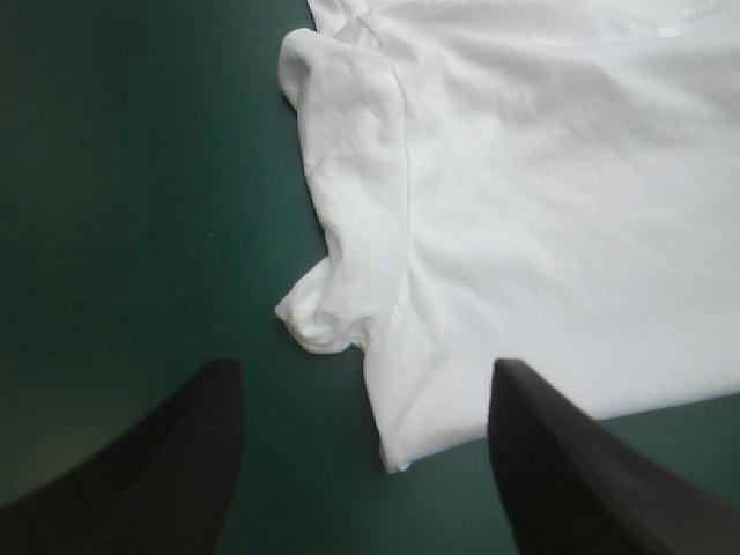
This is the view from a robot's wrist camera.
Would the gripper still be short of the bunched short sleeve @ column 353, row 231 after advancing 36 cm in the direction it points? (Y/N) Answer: N
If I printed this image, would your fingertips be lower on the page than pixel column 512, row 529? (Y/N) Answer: N
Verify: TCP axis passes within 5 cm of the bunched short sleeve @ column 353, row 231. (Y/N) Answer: Y
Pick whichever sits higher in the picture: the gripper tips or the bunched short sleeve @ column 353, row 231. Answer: the bunched short sleeve @ column 353, row 231
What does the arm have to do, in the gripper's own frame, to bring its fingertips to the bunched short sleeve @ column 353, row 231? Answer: left: 0.7 cm, down: 3.3 cm, forward: 20.5 cm
